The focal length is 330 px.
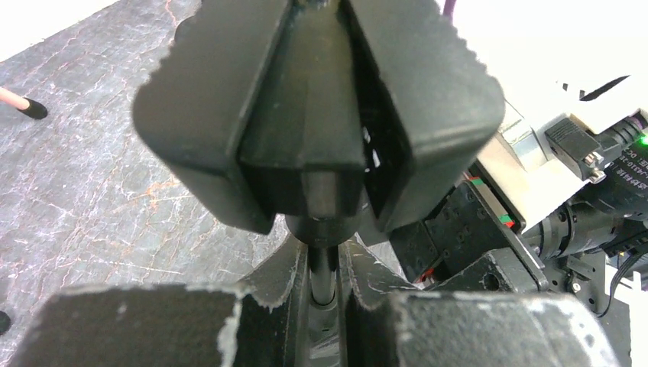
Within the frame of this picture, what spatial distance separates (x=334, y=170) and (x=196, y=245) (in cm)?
32.3

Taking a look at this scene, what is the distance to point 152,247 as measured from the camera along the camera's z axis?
32.9 centimetres

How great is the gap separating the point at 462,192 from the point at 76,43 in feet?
1.860

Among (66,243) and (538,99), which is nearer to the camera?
(538,99)

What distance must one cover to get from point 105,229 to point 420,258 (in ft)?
1.018

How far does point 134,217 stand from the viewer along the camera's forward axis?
34.3 cm

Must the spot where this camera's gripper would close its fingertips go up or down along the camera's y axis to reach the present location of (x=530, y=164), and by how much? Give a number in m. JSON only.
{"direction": "up", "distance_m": 0.027}

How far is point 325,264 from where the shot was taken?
4.39 inches

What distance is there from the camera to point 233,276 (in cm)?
32.4

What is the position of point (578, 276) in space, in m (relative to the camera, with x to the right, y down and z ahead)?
(0.273, 0.101, 0.359)

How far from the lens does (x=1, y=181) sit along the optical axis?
345mm

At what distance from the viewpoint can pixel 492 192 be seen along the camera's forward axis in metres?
0.163

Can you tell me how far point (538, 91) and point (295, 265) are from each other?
0.371ft

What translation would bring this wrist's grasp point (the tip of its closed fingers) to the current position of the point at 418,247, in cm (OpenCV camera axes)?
(5.9, 2.1, 6.1)

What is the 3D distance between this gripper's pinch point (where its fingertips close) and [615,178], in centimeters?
15.0

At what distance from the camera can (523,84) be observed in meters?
0.130

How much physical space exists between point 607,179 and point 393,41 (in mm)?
175

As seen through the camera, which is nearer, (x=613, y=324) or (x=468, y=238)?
(x=468, y=238)

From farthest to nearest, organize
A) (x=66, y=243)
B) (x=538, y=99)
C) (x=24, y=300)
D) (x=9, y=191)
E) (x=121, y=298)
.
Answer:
(x=9, y=191)
(x=66, y=243)
(x=24, y=300)
(x=538, y=99)
(x=121, y=298)

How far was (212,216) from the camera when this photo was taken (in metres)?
0.355

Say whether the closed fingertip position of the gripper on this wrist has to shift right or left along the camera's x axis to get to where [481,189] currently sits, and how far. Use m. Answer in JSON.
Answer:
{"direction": "right", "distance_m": 0.076}

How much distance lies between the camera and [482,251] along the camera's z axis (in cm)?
15.9

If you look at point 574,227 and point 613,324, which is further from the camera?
point 613,324

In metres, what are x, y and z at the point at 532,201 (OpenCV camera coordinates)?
(0.093, 0.008, 0.150)

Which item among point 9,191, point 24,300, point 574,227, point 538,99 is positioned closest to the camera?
point 538,99

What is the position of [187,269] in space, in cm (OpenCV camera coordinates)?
(-13.9, 8.3, 32.2)
